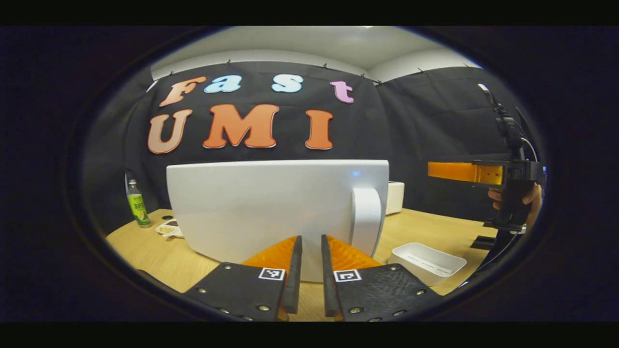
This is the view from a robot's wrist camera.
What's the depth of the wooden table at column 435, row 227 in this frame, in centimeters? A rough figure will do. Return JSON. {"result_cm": 37}
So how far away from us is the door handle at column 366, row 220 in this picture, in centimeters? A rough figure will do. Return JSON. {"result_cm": 13}
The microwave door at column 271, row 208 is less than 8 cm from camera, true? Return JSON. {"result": false}
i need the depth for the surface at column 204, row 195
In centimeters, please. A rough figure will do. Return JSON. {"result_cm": 16}
